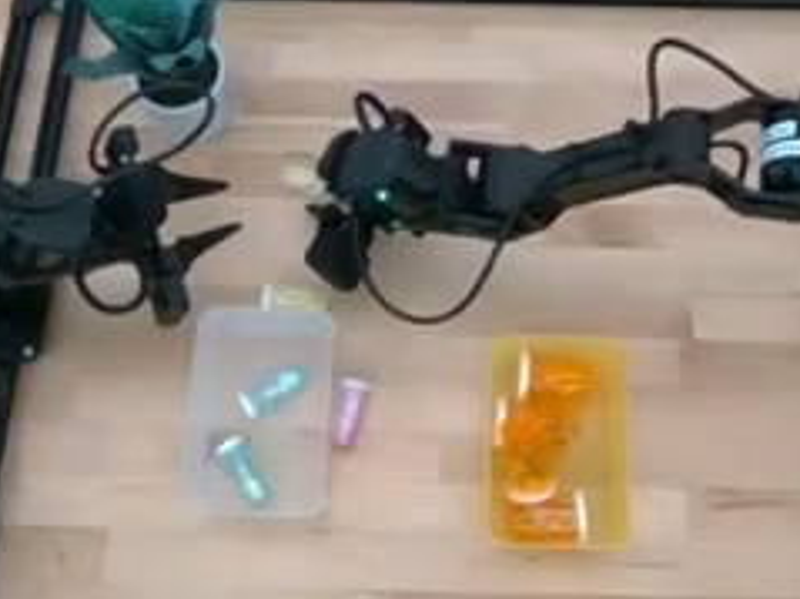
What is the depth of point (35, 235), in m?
0.81
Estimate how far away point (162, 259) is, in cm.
93.3
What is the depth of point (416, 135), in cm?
106.0
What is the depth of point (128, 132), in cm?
96.1
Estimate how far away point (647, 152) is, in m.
0.80
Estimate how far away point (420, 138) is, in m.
1.06
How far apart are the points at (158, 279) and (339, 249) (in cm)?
16.9
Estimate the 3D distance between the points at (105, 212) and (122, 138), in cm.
7.9
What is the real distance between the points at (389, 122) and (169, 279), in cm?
26.8
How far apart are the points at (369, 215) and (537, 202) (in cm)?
19.9
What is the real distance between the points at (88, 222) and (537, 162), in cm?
38.5
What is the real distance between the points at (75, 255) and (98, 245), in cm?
2.1
